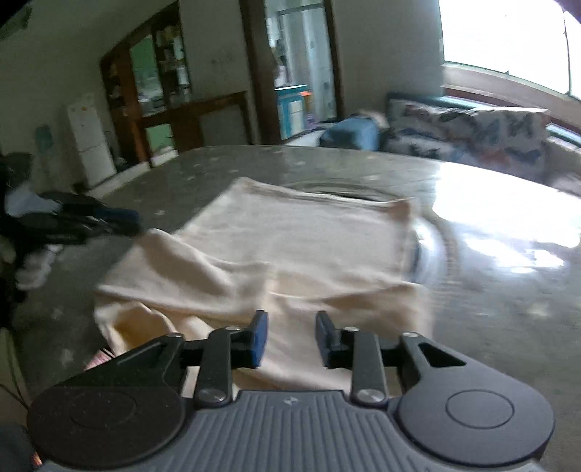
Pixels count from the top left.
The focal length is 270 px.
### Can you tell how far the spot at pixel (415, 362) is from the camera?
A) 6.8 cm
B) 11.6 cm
A

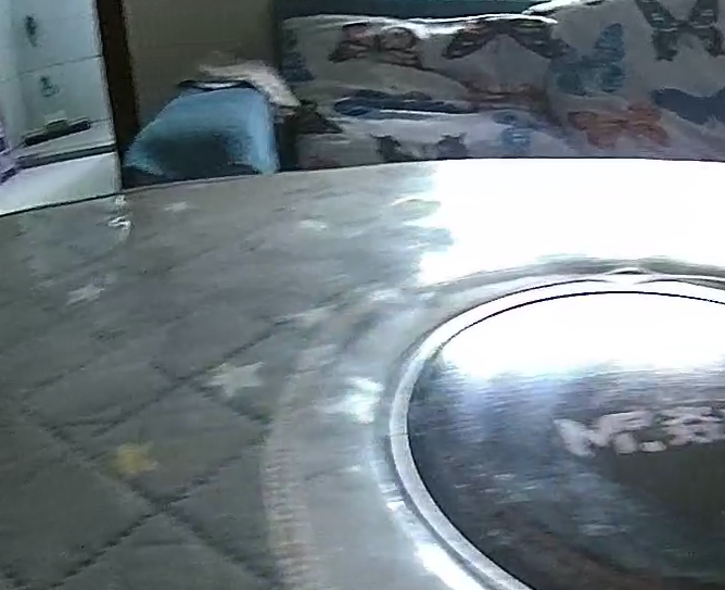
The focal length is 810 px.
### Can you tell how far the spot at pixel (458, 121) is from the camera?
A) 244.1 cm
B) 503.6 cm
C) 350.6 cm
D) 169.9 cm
D

